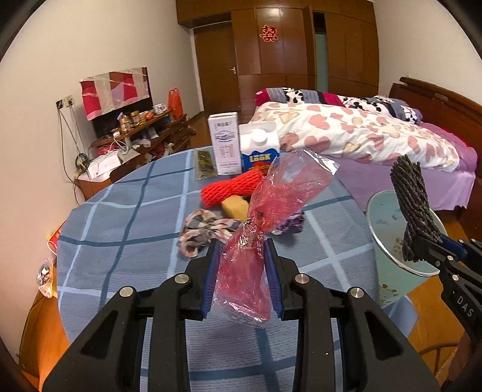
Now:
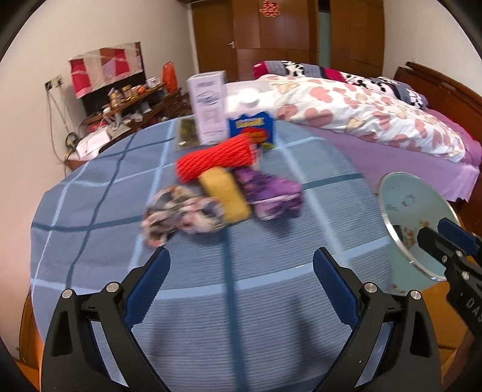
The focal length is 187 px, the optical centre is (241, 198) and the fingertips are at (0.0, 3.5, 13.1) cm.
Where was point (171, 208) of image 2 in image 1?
[203, 227]
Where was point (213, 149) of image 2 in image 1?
[233, 180]
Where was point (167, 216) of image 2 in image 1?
[200, 233]
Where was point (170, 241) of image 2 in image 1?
[200, 253]
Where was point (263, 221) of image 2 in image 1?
[274, 235]
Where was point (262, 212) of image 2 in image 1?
[273, 229]
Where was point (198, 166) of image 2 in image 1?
[220, 194]
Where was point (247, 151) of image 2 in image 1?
[261, 182]
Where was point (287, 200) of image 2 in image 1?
[292, 219]
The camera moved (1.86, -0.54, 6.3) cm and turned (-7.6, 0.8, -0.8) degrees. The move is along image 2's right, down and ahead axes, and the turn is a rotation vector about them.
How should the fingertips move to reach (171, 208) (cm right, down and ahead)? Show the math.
In image 1: (203, 227)
Lens distortion: too large to triangulate
Estimated depth ≈ 18.7 cm
Right of the camera ≈ -7.4 cm
Down from the camera ≈ 1.1 cm
Offset = (right, down, depth) − fingertips = (-7.4, 1.1, 18.7) − (0.0, 3.5, 13.1) = (-7.4, -2.4, 5.6) cm
Between the fingers? no
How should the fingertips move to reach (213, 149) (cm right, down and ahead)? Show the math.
In image 1: (233, 180)
Lens distortion: small
Without the rotation = (233, 180) rotated by (7.6, -0.8, 0.8) degrees = (231, 154)
Disparity in x = 231 − 213 = 18 px
Pixels from centre = 231 − 241 = -10 px
Depth = (focal length × move right − pixels from centre × move ahead) ÷ disparity = (187 × 1.86 − (-10) × 6.3) ÷ 18 = (347.82 − (-63)) ÷ 18 = 410.82 ÷ 18 = 22.8 cm
Right of the camera ≈ -3.5 cm
Down from the camera ≈ -6.2 cm
Offset = (right, down, depth) − fingertips = (-3.5, -6.2, 22.8) − (0.0, 3.5, 13.1) = (-3.5, -9.7, 9.7) cm
Between the fingers? no
